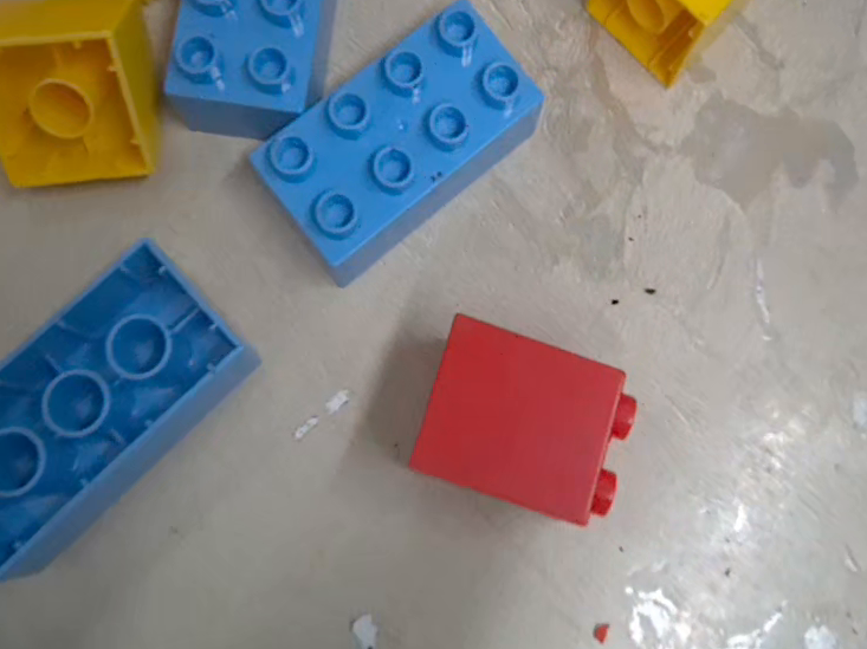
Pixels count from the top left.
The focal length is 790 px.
Would choosing the blue brick at pixel (114, 383) be an error if the request was for whichever of the blue brick at pixel (114, 383) and the red block at pixel (531, 413) is further right in the image? -> yes
If your gaze crosses the photo side to side and lands on the red block at pixel (531, 413) later than the blue brick at pixel (114, 383), which edge is it heading toward, left or right? -> right
